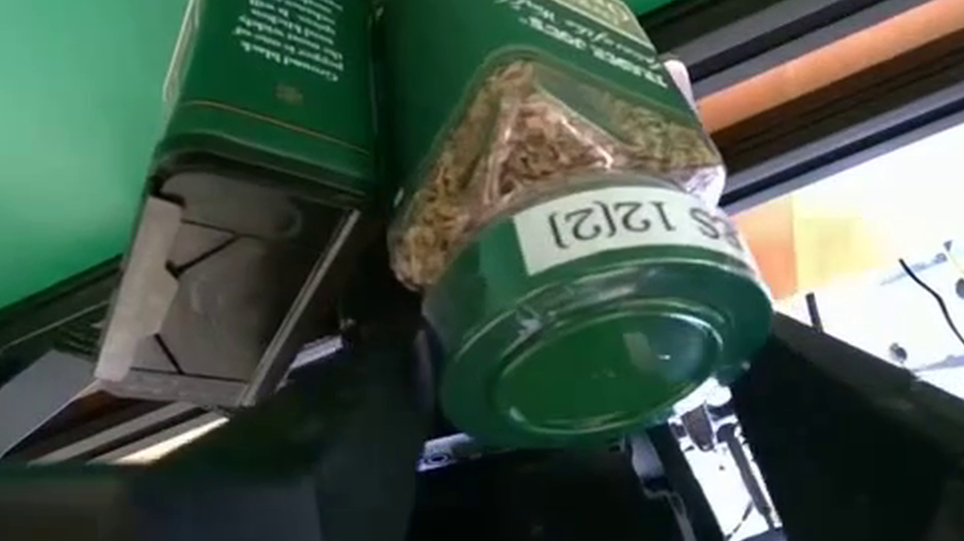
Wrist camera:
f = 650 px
(1) For alignment with the dark tin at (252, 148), how should the TCP move sideways and vertically in the tool frame (centimeters)? Leave out the unit. Positive means right and down.
Solution: (-4.8, -3.3)
